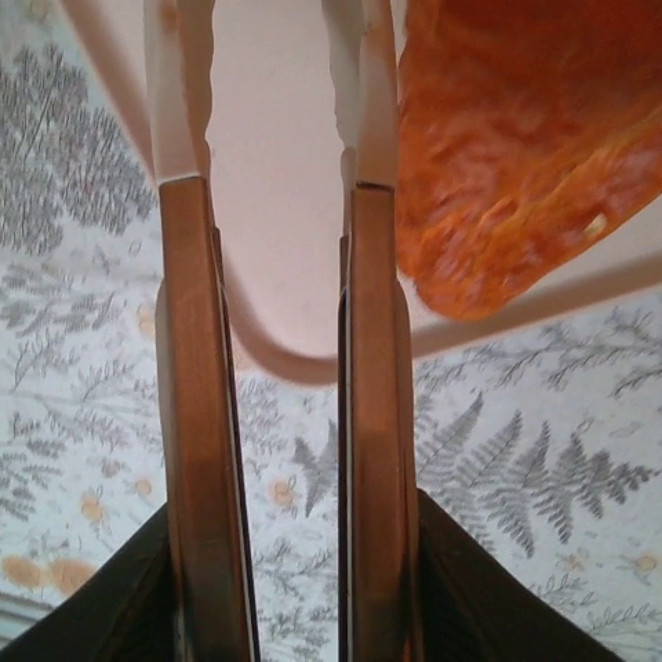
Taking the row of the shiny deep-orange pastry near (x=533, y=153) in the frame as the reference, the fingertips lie below it.
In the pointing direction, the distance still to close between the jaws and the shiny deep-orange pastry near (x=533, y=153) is 8 cm.
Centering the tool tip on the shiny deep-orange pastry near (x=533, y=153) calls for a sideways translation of 6 cm to the right.
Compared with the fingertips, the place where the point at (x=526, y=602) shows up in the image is lower.
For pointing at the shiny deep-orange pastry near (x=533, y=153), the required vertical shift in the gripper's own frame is up.
